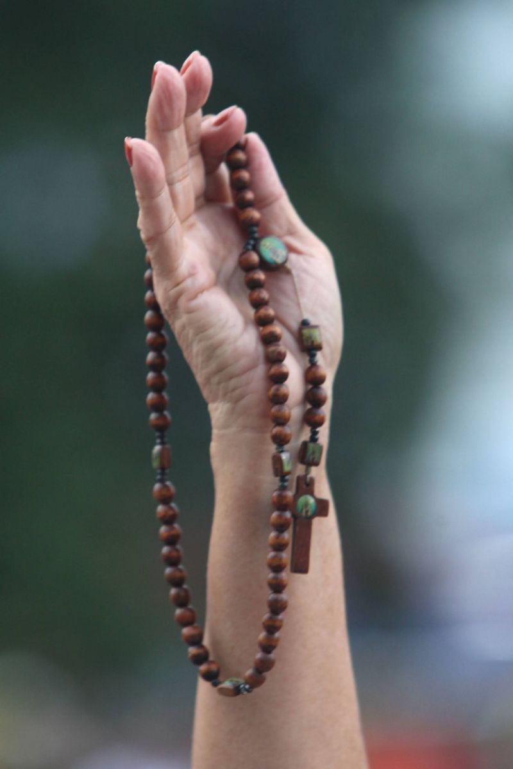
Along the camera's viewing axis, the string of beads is 22 inches out.
